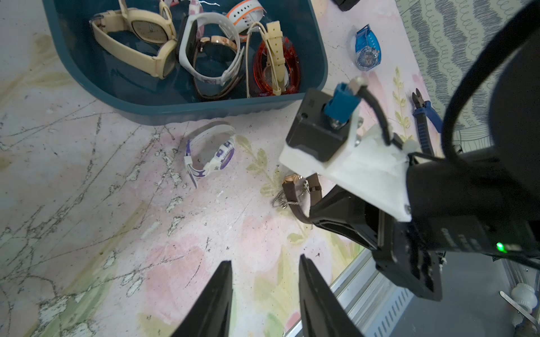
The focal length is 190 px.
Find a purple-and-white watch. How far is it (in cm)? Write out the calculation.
Location: (222, 157)
Opposite edges: (186, 167), (233, 140)
Apparent span = sqrt((233 - 186)**2 + (167 - 140)**2) = 54 px
Physical span ~ 5.3 cm
Depth = focal length * physical span / apparent span = 190 * 5.3 / 54 = 18.6 cm
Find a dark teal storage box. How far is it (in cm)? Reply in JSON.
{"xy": [104, 70], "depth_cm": 17.7}
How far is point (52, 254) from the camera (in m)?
0.149
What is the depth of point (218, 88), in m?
0.213
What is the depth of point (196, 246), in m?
0.197
